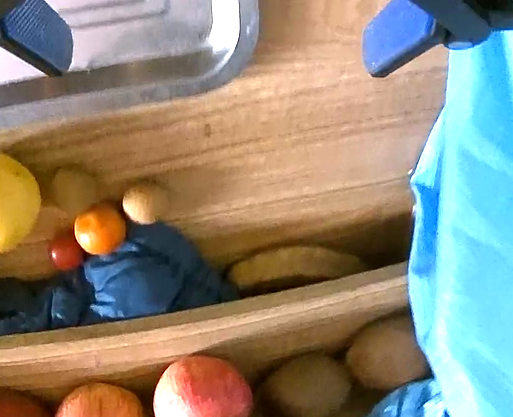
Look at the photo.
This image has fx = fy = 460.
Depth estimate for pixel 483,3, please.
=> 8.4 centimetres
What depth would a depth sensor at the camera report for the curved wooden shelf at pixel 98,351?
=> 27.3 centimetres
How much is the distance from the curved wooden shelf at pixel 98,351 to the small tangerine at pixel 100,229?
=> 8.0 centimetres
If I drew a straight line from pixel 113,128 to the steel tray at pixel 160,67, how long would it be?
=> 4.9 centimetres
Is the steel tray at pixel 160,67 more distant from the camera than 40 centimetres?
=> No
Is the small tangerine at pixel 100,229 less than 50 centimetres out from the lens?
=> Yes
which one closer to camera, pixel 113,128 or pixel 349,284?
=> Pixel 113,128
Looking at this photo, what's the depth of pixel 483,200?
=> 24.5 centimetres
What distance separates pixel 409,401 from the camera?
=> 27.7 centimetres
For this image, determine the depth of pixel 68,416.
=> 25.7 centimetres
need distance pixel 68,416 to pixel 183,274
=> 12.5 centimetres
